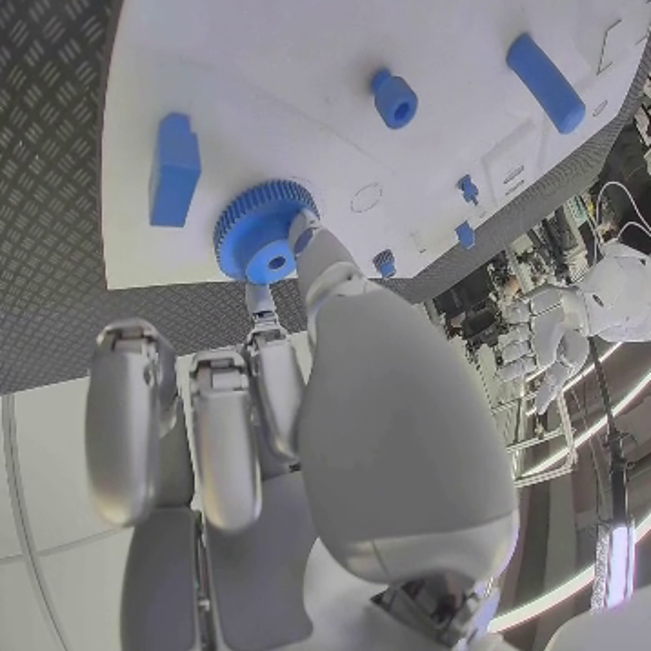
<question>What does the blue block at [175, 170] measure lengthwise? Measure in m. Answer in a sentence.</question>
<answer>The maximum extent of the blue block at [175, 170] is roughly 0.031 m.</answer>
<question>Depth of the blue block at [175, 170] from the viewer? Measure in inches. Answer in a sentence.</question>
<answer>The z-distance from the camera to the blue block at [175, 170] is 2.1 in.</answer>
